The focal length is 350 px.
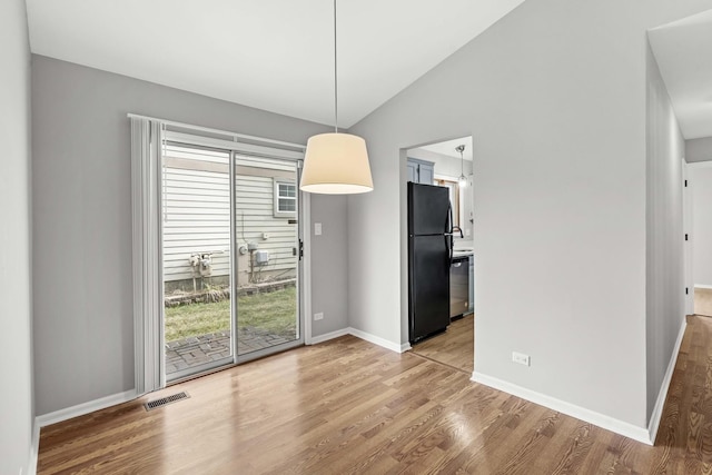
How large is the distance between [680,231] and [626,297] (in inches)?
102

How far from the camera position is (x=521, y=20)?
8.70ft

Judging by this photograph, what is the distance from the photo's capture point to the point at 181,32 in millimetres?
2412

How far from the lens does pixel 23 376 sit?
5.44 feet

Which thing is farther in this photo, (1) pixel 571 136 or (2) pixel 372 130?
(2) pixel 372 130

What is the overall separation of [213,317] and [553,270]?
10.3ft

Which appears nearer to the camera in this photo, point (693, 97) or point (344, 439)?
point (344, 439)

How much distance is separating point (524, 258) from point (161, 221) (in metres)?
2.89

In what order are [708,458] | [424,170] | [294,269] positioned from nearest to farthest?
[708,458] < [294,269] < [424,170]

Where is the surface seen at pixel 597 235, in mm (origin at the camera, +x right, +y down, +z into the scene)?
(1617, -15, 2334)

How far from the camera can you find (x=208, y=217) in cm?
330

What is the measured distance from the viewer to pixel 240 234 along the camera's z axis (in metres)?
3.42

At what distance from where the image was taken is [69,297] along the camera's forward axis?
2.47m

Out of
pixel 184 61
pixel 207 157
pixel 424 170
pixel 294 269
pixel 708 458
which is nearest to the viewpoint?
pixel 708 458

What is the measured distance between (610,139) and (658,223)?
80cm

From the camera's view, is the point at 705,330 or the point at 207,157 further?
the point at 705,330

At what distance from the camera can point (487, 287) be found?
9.59 feet

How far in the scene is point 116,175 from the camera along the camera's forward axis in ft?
8.73

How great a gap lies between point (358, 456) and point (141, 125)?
2.83m

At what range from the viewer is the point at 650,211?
224 cm

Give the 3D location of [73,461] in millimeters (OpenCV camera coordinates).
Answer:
(-1646, 1305, 2039)

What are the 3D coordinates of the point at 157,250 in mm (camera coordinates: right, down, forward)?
(-1595, 107, 2805)

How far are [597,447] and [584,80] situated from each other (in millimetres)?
2349
